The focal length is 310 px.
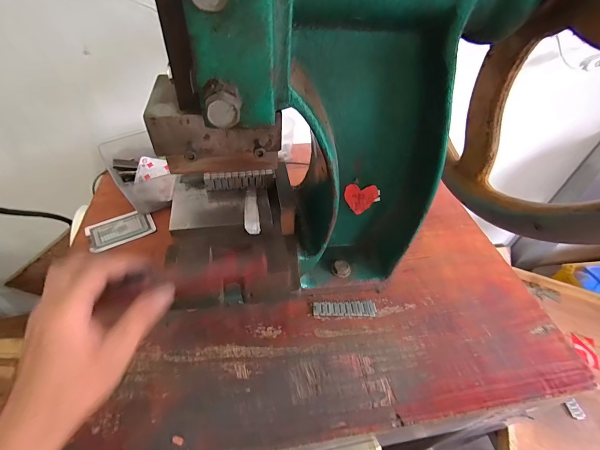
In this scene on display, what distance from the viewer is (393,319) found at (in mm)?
366

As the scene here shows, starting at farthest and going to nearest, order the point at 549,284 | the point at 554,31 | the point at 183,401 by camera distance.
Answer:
1. the point at 549,284
2. the point at 183,401
3. the point at 554,31

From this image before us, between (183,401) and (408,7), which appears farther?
(183,401)

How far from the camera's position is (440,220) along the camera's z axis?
0.49m

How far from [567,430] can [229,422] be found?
53.9cm

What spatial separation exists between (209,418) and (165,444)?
0.134 ft

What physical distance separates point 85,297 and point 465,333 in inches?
15.00

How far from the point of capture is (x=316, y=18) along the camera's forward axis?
203 millimetres

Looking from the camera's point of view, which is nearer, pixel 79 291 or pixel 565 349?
pixel 79 291

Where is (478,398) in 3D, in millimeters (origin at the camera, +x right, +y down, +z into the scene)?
(180, 176, 309)

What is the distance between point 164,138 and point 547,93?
3.175 feet

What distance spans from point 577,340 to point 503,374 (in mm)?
398

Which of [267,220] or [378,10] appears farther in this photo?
[267,220]

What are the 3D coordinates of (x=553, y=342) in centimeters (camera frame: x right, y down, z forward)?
(29.5, 13.7, 35.6)

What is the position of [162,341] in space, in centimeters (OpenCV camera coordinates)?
(-15.1, 12.8, 33.6)

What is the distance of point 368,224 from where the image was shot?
394 millimetres

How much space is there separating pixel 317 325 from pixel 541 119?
88.0 centimetres

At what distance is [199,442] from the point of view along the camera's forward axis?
0.894ft

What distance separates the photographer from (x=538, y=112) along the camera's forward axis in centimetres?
82.2

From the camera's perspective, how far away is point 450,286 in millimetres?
402

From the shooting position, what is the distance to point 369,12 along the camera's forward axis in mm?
200

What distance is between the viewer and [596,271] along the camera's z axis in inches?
35.77

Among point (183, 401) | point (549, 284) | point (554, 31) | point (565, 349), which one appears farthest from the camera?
point (549, 284)
